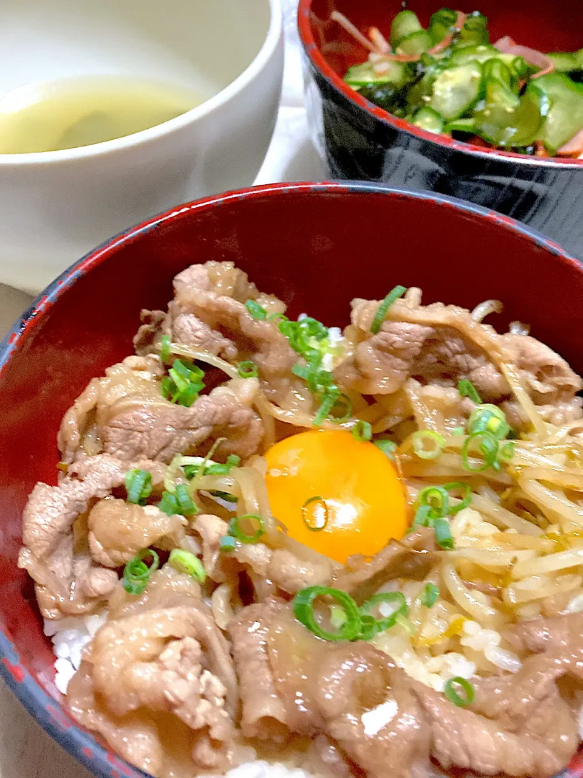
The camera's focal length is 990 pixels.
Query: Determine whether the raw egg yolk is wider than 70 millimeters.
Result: nope
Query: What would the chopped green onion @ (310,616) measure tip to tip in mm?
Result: approx. 17 millimeters
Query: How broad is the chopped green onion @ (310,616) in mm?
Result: approx. 12 millimeters
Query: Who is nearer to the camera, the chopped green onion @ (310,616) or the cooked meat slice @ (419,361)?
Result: the chopped green onion
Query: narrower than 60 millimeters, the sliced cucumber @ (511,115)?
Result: yep
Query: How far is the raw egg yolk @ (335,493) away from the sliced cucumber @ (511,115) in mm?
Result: approx. 157 millimeters
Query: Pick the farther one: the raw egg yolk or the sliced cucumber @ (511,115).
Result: the sliced cucumber
